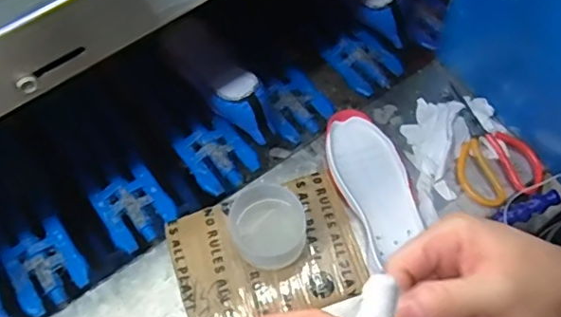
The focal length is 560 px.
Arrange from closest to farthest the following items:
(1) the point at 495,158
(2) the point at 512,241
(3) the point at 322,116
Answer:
(2) the point at 512,241 → (1) the point at 495,158 → (3) the point at 322,116

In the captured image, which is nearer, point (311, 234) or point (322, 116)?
point (311, 234)

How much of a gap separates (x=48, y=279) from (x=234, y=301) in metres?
0.271

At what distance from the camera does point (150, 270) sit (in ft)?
2.433

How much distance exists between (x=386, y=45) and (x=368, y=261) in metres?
0.401

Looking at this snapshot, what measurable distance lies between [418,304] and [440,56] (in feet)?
2.183

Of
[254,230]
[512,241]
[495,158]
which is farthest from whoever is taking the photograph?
[495,158]

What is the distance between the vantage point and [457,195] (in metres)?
0.765

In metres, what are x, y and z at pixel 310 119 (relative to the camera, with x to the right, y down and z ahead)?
(0.047, -0.061, 0.870)

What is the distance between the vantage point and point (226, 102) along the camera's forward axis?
792 mm

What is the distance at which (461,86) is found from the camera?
84.7 cm

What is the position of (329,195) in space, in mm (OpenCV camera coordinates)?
(68, 51, 770)

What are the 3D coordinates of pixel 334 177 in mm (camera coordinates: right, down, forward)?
(77, 27, 776)

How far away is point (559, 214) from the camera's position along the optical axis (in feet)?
2.844

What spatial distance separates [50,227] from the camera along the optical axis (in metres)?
0.829

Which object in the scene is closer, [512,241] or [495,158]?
[512,241]

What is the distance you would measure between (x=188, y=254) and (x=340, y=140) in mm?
262

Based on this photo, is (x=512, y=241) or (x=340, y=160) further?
(x=340, y=160)

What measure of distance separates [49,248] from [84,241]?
0.583ft

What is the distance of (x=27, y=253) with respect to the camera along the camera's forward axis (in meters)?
0.809

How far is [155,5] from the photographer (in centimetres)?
93.1

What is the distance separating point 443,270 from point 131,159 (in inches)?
25.43

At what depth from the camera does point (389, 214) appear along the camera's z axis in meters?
0.740
